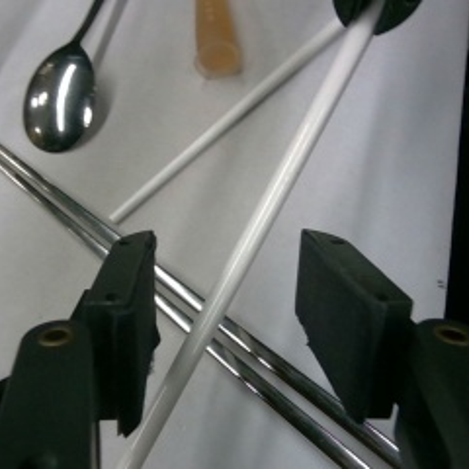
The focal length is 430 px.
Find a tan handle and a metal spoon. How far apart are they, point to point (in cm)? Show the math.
Tan handle: at (215, 40), depth ≈ 18.8 cm
Metal spoon: at (57, 92), depth ≈ 19.6 cm
Offset in the image plane ≈ 7.6 cm
Depth offset = 19.6 - 18.8 = 0.8 cm
Straight-line distance = √(offset in the image plane² + depth offset²) = √(7.6² + 0.8²) = 7.6 cm
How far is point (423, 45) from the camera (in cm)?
19.0
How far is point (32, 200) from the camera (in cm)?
18.8
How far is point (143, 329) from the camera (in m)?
0.082
